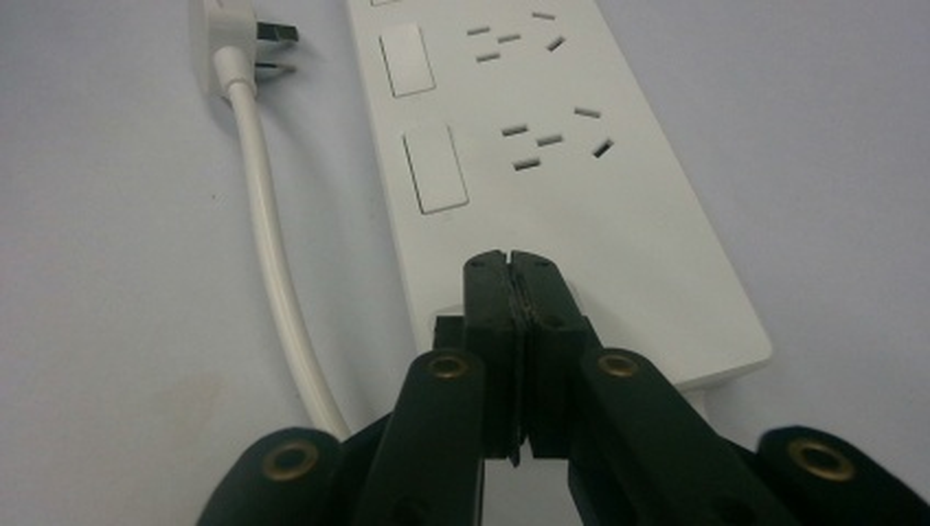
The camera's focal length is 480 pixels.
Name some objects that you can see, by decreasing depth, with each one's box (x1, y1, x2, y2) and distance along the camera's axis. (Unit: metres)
- white power plug: [189, 0, 349, 441]; 0.159 m
- white power strip: [349, 0, 772, 388]; 0.146 m

